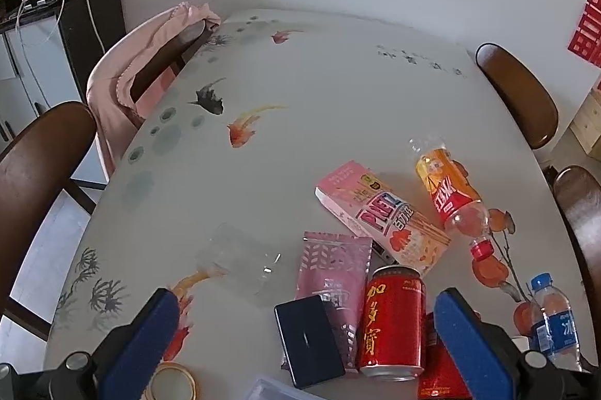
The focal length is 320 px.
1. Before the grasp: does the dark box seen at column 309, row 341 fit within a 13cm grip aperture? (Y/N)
Y
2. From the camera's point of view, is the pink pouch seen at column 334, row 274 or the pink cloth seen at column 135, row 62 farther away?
The pink cloth
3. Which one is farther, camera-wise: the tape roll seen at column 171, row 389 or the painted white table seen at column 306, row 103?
The painted white table
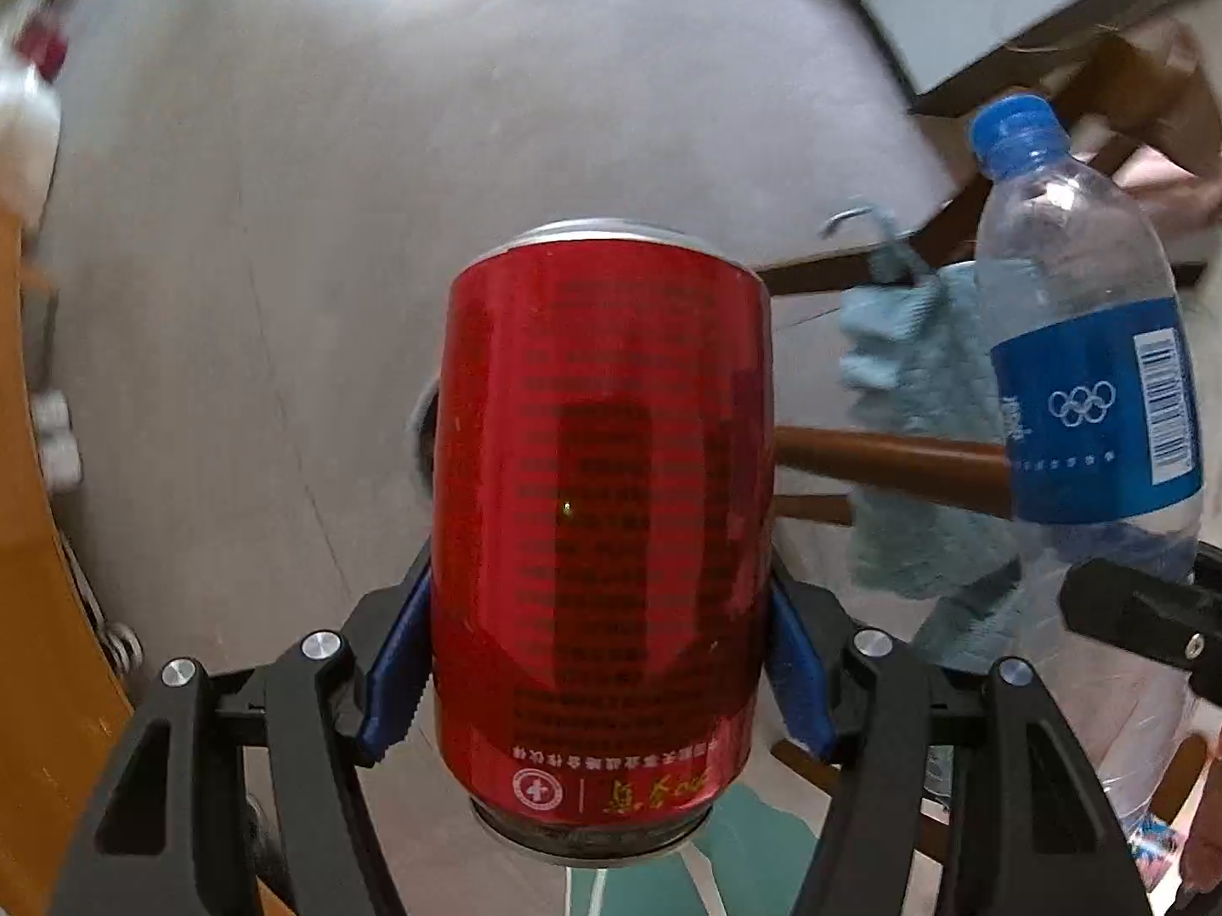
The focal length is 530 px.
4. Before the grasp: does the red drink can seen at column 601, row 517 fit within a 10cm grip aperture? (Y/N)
Y
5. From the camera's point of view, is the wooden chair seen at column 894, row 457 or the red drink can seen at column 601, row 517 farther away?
The wooden chair
